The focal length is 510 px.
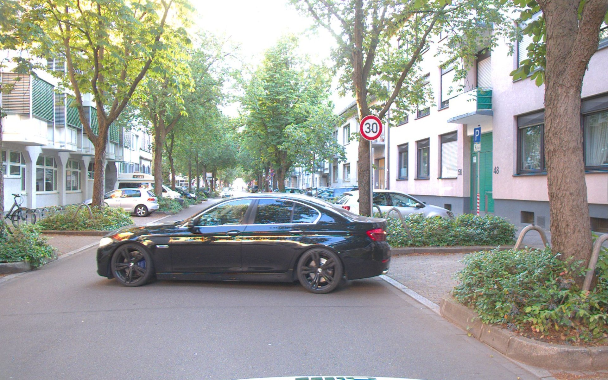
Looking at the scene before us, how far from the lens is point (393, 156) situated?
30.9 m

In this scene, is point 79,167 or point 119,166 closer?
point 79,167

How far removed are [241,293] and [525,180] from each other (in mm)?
12165

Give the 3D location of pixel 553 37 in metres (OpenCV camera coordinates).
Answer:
(2.54, -1.49, 5.32)

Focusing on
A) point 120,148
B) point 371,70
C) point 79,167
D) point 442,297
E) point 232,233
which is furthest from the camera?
point 120,148

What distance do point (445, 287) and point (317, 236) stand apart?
7.12 ft

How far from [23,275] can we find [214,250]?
14.4 feet

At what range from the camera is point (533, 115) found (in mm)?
16271

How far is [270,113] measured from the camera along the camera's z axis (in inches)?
1557

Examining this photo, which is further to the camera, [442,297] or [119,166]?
[119,166]

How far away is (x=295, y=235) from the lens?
771 centimetres

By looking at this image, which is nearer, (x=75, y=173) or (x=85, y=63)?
(x=85, y=63)

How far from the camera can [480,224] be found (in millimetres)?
13322

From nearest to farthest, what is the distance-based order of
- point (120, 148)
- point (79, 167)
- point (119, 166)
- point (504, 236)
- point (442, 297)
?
point (442, 297)
point (504, 236)
point (79, 167)
point (120, 148)
point (119, 166)

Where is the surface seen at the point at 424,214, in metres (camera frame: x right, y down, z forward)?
(3.51, 0.79, 15.53)

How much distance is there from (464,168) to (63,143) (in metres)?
21.2

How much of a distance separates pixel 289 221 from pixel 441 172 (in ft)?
52.3

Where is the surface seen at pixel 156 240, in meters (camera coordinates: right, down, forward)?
(-2.38, 0.79, 7.95)

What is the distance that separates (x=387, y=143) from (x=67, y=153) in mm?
19962

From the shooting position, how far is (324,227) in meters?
7.68

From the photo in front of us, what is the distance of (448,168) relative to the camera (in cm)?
2310

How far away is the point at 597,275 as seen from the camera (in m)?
4.95

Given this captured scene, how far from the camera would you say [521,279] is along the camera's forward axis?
503 cm
